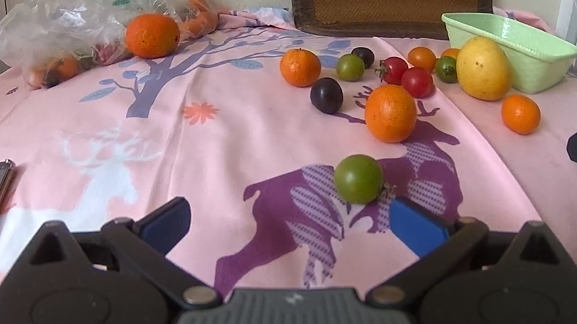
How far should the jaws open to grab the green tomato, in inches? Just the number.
1.1
